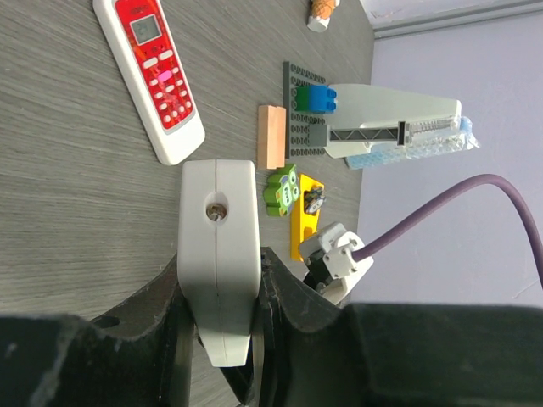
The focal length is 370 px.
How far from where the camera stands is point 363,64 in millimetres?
826

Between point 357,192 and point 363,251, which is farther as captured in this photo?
point 357,192

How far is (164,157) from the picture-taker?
292 mm

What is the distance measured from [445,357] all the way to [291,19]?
0.541 meters

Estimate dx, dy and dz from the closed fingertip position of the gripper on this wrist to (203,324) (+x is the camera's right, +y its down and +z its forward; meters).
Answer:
(-0.004, 0.020, -0.032)

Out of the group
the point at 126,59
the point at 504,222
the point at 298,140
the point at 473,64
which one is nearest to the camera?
the point at 126,59

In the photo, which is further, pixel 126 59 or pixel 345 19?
pixel 345 19

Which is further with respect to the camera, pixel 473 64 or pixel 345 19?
pixel 473 64

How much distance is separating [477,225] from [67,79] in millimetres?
814

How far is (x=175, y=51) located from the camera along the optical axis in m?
0.286

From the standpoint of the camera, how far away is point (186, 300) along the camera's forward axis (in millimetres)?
96

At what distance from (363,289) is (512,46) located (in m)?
0.607

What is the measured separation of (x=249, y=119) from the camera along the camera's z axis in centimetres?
42.3

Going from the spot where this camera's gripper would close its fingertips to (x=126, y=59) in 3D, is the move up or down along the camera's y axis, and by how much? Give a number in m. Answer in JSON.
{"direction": "up", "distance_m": 0.120}

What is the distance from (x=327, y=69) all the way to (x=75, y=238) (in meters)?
0.522

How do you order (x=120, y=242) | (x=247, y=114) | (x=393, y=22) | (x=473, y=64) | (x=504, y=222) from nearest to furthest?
(x=120, y=242), (x=247, y=114), (x=504, y=222), (x=473, y=64), (x=393, y=22)

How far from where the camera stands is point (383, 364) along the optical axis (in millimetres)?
36

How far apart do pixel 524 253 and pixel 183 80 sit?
30.00 inches

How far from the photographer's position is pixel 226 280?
3.63 inches

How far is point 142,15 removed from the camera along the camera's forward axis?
0.255 metres

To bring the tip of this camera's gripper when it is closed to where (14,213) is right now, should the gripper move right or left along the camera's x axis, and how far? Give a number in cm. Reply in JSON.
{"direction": "left", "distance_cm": 13.2}

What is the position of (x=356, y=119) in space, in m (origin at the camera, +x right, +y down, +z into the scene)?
(0.133, -0.134, 0.596)

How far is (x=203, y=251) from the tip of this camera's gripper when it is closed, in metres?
0.057

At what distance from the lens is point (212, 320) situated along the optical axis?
0.114m

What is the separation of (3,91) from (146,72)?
0.097m

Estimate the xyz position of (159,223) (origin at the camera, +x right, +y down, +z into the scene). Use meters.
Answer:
(-0.096, 0.017, 0.304)

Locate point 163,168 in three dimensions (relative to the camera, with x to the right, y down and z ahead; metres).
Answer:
(-0.093, -0.030, 0.306)
